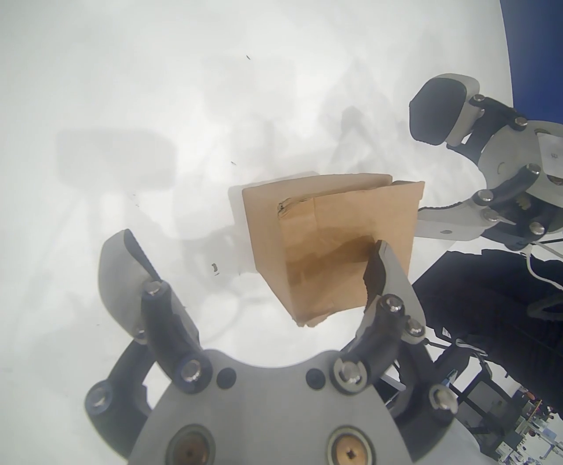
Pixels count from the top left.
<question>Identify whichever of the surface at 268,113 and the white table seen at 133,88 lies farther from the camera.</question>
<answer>the surface at 268,113</answer>
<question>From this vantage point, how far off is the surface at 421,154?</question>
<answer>24.7 centimeters</answer>
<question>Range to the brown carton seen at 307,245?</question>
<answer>11.7 centimeters</answer>
